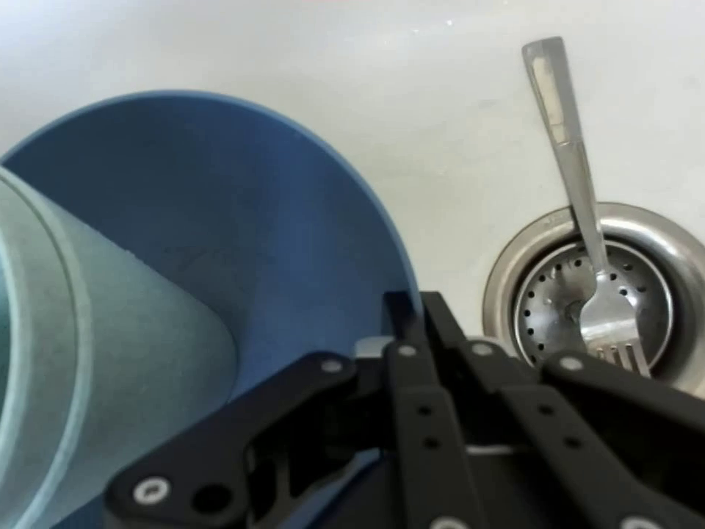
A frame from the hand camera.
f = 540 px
<question>Depth to the point at (x=223, y=454), please. (in m) Answer in JSON.</question>
<answer>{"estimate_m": 0.091}</answer>
<question>Work out which of the point at (x=640, y=315) and the blue bowl at (x=189, y=175) is closer to the camera. Answer in JSON.</question>
<answer>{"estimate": "blue bowl at (x=189, y=175)"}</answer>
<question>Find how much deeper the point at (x=662, y=58) is than the point at (x=461, y=333) in this image. (in m) Answer in JSON.</question>
<answer>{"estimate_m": 0.137}</answer>
<question>Estimate the camera's range to the point at (x=152, y=171). (in m) Answer in JSON.</question>
<answer>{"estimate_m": 0.191}</answer>
<question>whats closer to the camera the point at (x=181, y=453) or the point at (x=642, y=192)
Answer in JSON.</question>
<answer>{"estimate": "point at (x=181, y=453)"}</answer>
